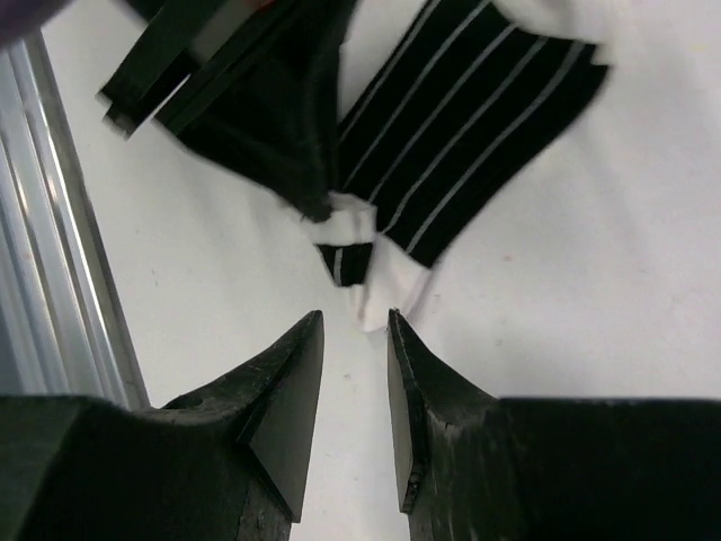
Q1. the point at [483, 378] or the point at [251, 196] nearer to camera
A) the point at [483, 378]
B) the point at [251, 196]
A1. A)

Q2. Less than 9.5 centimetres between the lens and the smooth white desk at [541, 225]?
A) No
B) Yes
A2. A)

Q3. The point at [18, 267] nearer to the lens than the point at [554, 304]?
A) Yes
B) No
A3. B)

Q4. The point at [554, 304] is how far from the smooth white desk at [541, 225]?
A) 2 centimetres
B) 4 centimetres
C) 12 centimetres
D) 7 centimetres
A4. B)

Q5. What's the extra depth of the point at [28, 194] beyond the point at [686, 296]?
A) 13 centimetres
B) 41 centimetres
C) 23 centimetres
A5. A)

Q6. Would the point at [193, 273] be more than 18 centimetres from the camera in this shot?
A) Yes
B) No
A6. A)

